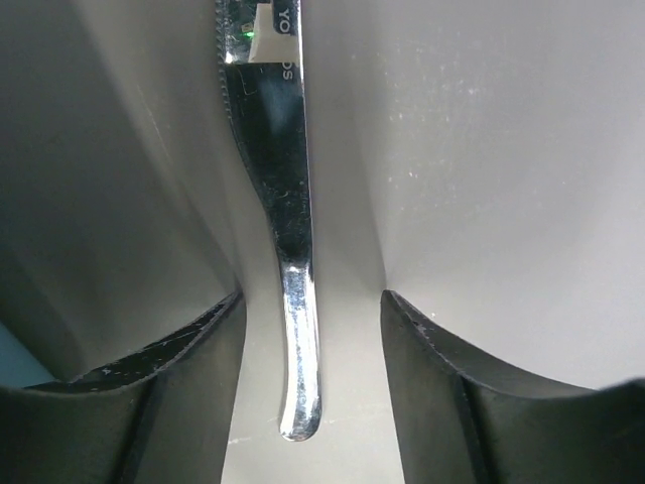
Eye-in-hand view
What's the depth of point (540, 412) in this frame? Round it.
Around 2 in
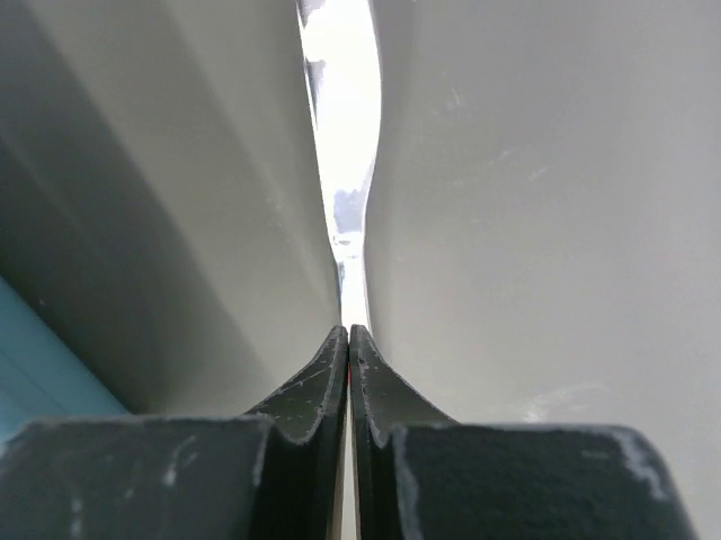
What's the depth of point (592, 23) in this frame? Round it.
Around 6 in
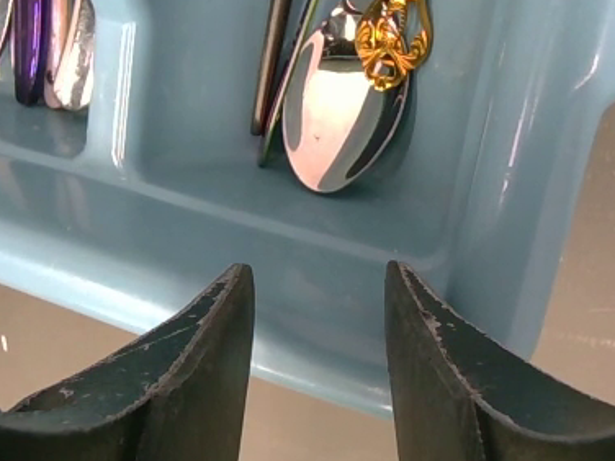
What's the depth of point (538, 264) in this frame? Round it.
Around 5 in
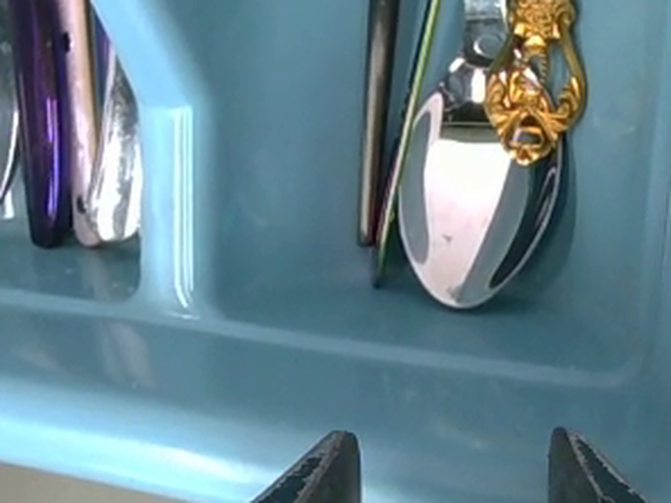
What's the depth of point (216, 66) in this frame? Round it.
Around 8 in
